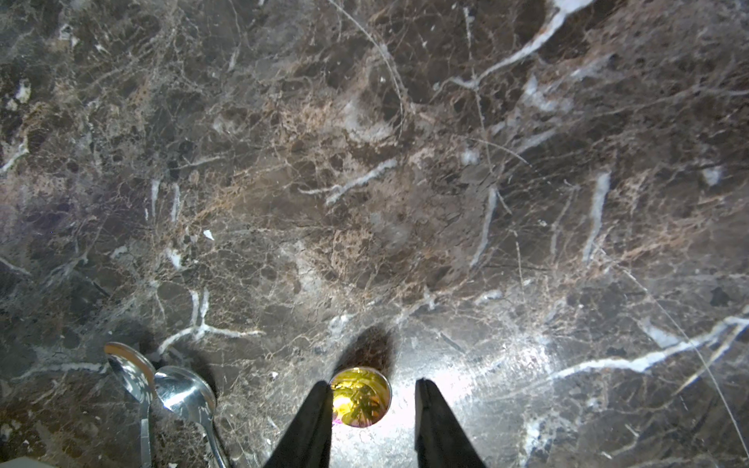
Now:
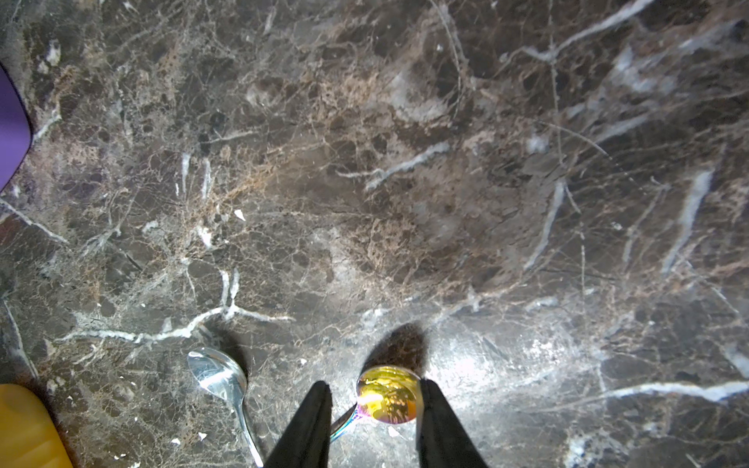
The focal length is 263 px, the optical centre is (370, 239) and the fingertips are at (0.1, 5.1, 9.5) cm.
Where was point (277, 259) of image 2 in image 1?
[246, 274]
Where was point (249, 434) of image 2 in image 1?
[221, 458]
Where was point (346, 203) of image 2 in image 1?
[309, 217]
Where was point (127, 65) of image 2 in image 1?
[98, 101]
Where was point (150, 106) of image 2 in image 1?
[120, 137]
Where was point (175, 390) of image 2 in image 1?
[144, 419]
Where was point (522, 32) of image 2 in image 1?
[449, 66]
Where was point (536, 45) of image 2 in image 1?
[462, 76]
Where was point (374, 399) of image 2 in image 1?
[343, 404]
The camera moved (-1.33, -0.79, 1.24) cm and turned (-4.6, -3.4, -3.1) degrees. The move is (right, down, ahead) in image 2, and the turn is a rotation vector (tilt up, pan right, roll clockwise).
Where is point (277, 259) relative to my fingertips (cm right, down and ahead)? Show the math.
Same point in image 1: (246, 274)
Lens distortion: small
With the camera's turn undone = (246, 274) rotated by (4.6, 3.4, 3.1) degrees = (264, 246)
Shift in x = 264 - 277 = -13 px
Pixels from centre = 264 - 370 = -106 px
Depth = (focal length * move right - pixels from centre * move ahead) / shift = (263 * (-1.33) - (-106) * 1.24) / (-13) = (-349.79 - (-131.44)) / (-13) = -218.35 / (-13) = 16.8 cm
Right of the camera ~ -5.9 cm
Down from the camera ~ 1.1 cm
From the fingertips = (right, down, depth) - fingertips = (-5.9, 1.1, 16.8) - (0.1, 5.1, 9.5) = (-6.0, -4.0, 7.3) cm
If I closed now, would that point be between the fingertips? no
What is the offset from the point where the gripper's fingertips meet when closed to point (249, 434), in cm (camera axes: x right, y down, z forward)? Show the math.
Same point in image 1: (221, 458)
Lens distortion: small
With the camera's turn undone = (221, 458) rotated by (4.6, 3.4, 3.1) degrees = (239, 411)
Shift in y = 411 - 434 = -23 px
Pixels from centre = 411 - 239 = 172 px
Depth = (focal length * move down - pixels from centre * move ahead) / shift = (263 * (-0.79) - 172 * 1.24) / (-23) = (-207.77 - 213.28) / (-23) = -421.05 / (-23) = 18.3 cm
Right of the camera ~ -8.5 cm
Down from the camera ~ 12.7 cm
From the fingertips = (right, down, depth) - fingertips = (-8.5, 12.7, 18.3) - (0.1, 5.1, 9.5) = (-8.6, 7.6, 8.8) cm
If I closed now, would that point be between the fingertips? no
